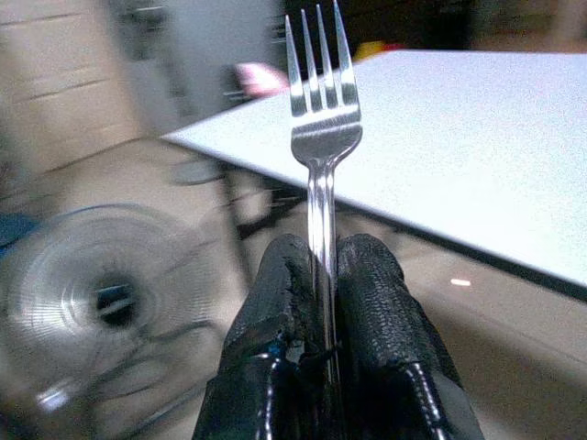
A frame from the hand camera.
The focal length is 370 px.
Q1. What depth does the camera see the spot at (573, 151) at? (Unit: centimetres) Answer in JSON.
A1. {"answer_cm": 40.7}

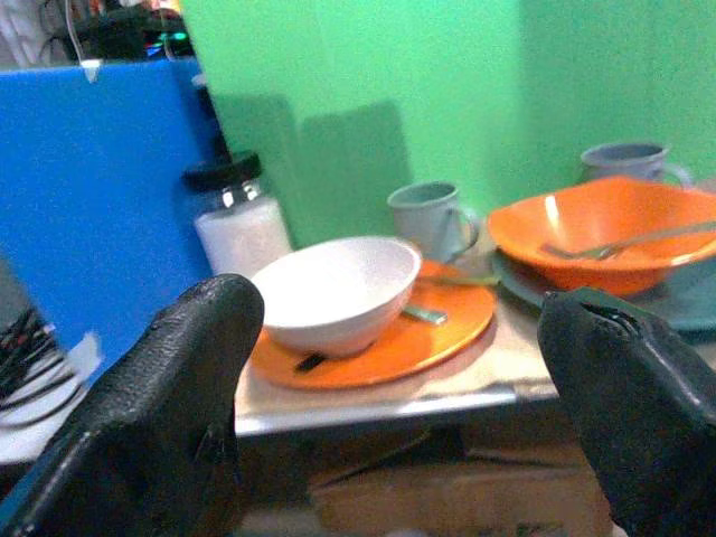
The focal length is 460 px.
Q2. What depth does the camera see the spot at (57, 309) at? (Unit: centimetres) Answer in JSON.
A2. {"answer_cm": 36.6}

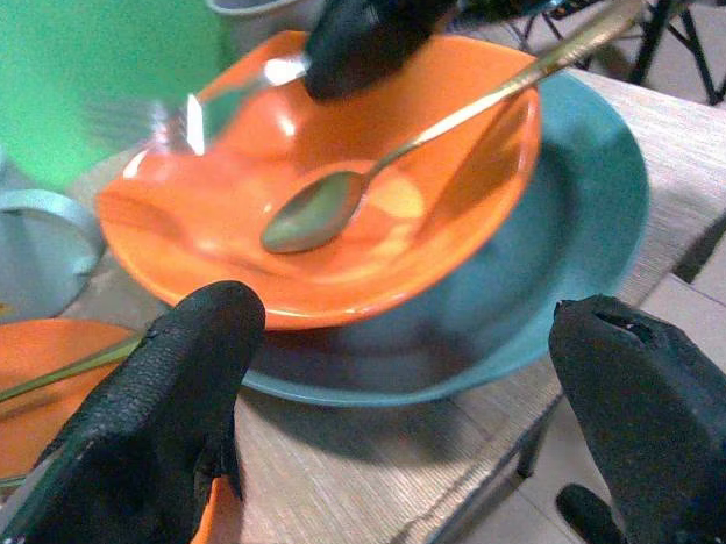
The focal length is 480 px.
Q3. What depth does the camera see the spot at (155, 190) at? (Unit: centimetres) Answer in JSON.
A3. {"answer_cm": 23.0}

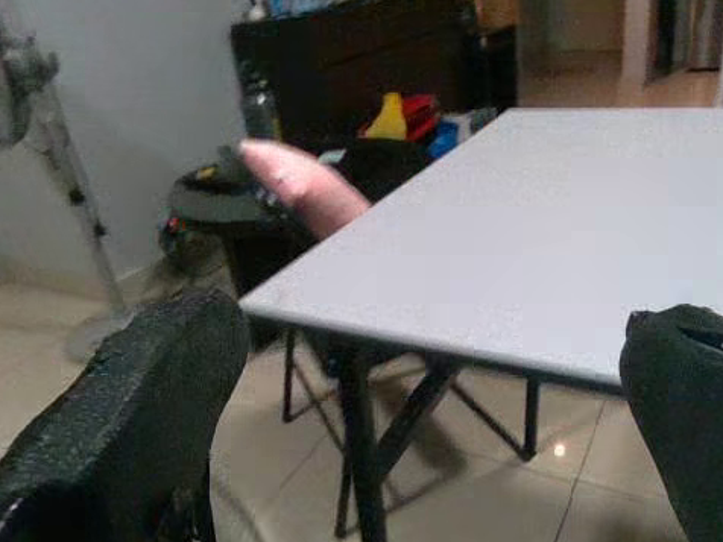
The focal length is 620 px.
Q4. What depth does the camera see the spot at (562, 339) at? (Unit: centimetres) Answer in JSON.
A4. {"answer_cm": 42.0}

